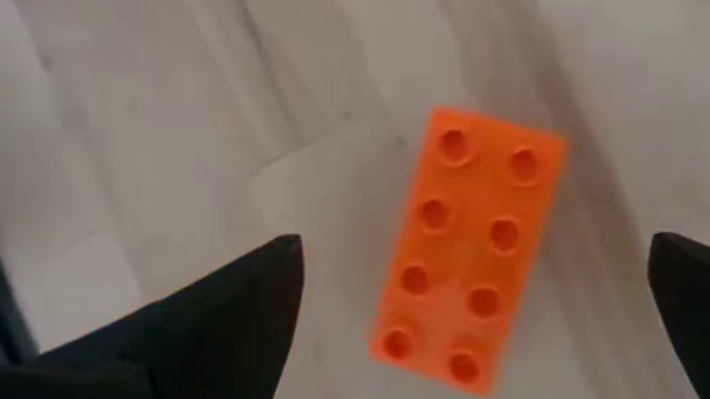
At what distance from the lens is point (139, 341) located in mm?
68

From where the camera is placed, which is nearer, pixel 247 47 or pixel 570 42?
pixel 570 42

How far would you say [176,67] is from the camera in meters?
0.159

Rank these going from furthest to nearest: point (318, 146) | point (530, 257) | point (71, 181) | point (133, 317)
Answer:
point (71, 181) → point (318, 146) → point (530, 257) → point (133, 317)

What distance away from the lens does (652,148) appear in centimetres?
12.3

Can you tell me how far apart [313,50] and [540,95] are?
0.204 feet

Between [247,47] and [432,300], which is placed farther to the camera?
[247,47]

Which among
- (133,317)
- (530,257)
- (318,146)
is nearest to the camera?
(133,317)

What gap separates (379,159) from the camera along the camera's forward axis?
0.145m

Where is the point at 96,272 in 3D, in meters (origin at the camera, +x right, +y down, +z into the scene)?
(-0.078, 0.022, 0.176)

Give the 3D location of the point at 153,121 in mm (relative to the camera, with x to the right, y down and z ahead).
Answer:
(-58, -23, 164)

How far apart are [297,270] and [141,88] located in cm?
9.1

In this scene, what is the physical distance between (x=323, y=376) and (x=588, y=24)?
11.9cm

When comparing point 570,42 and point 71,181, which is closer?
point 570,42

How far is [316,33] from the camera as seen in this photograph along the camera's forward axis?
14.6 centimetres

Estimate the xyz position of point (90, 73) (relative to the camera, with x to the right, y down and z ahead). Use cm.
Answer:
(-7.9, -3.8, 16.8)

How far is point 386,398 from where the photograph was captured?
15.2 centimetres

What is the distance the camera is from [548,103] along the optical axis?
12.9 cm

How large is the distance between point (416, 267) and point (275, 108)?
0.061m

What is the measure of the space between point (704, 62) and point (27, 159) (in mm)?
196

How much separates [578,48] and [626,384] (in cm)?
8.7

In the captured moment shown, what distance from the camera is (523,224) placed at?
11.6cm

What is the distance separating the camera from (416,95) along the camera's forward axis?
0.139 metres
